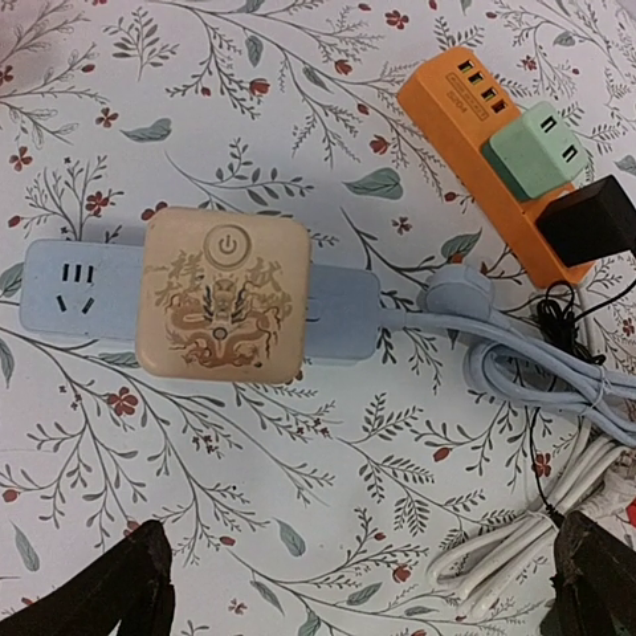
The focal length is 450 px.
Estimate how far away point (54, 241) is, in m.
0.175
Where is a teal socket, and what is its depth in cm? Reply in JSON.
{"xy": [535, 153], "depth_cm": 20.0}
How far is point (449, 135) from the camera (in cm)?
24.2
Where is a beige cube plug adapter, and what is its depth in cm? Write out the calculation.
Position in the image: (224, 285)
Edge pixels: (142, 289), (307, 305)
Size in the image = sqrt((307 - 142)^2 + (305 - 289)^2) = 166 px
Actual size: about 5.4 cm
Distance from the camera = focal length * actual size / size in the image = 450 * 5.4 / 166 = 14.6 cm
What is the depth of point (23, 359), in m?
0.190
